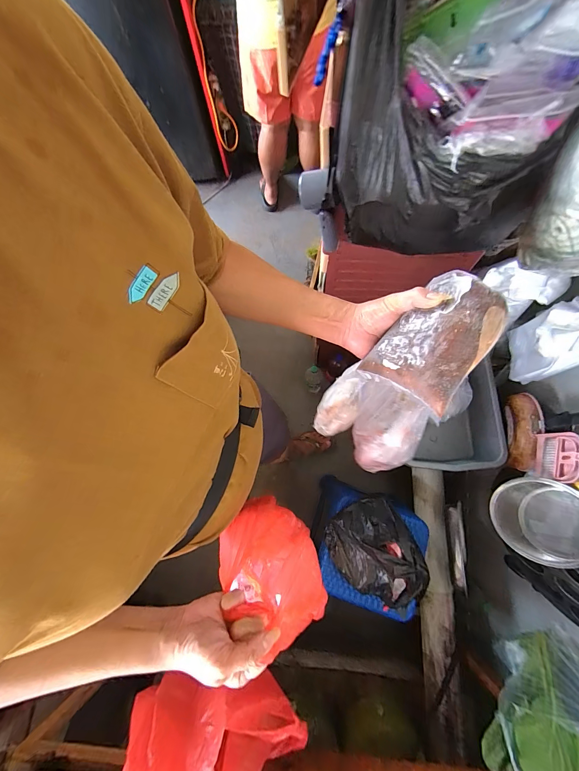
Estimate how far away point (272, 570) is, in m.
0.456
